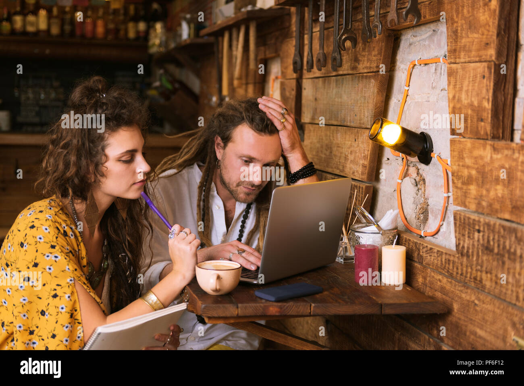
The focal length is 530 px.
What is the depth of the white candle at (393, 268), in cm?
153.5
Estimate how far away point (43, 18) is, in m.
4.62
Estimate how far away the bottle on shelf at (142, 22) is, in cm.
484.8
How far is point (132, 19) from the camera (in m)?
4.86
